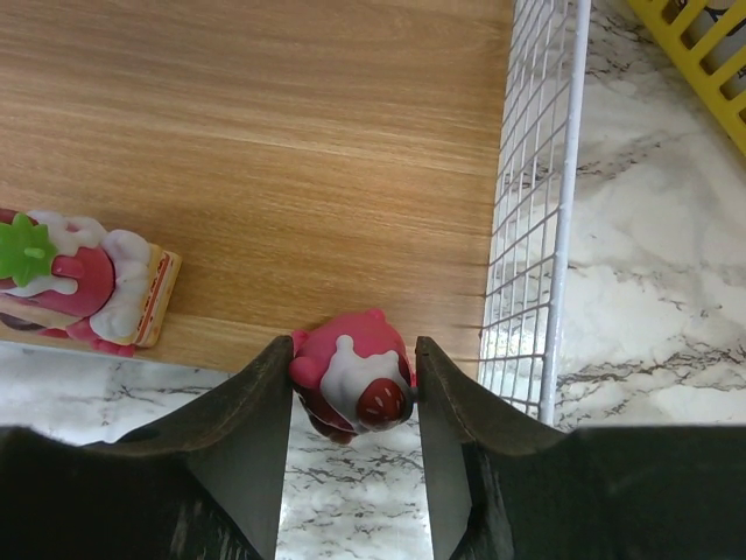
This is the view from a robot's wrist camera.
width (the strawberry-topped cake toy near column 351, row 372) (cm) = 3.3
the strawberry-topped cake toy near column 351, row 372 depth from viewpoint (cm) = 12.8
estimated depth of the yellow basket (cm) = 20.6
